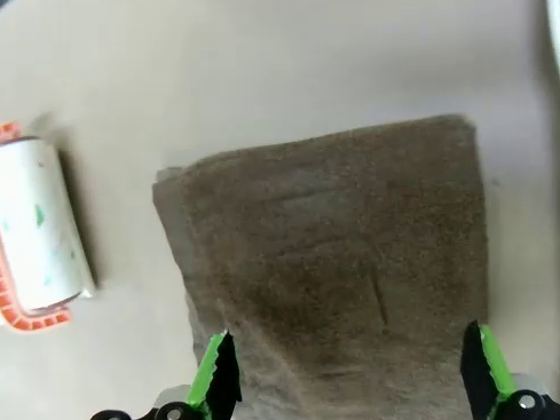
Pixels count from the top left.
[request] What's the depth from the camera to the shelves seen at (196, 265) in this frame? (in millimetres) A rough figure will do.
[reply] No shelves in view
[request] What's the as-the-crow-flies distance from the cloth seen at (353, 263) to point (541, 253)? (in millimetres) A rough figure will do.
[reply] 88
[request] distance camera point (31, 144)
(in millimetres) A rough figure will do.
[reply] 221
